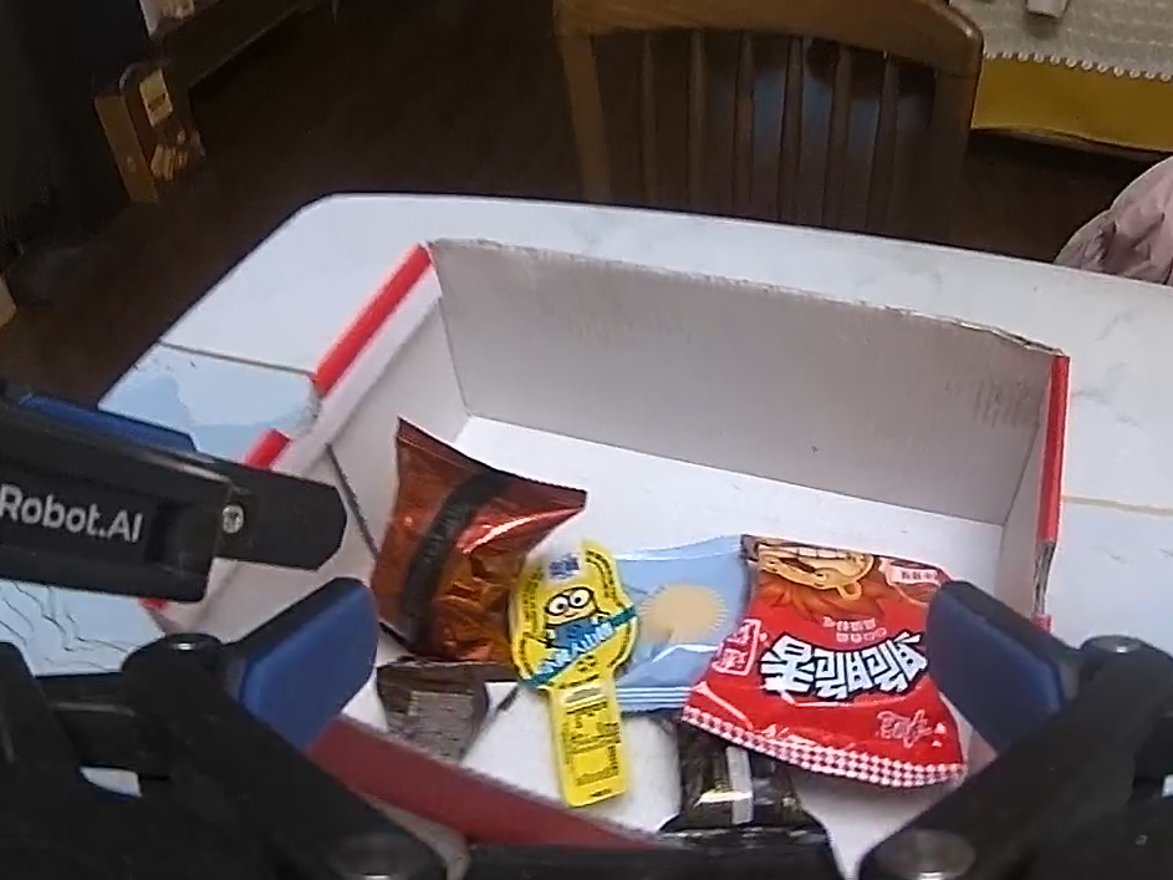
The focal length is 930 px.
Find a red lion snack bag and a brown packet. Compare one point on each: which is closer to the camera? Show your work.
Red lion snack bag: at (824, 681), depth ≈ 31.2 cm
Brown packet: at (464, 529), depth ≈ 34.4 cm
Compare the depths: 31.2 < 34.4
Closer: red lion snack bag
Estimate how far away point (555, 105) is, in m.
2.344
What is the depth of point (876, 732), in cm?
30.1
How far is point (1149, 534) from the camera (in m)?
0.390
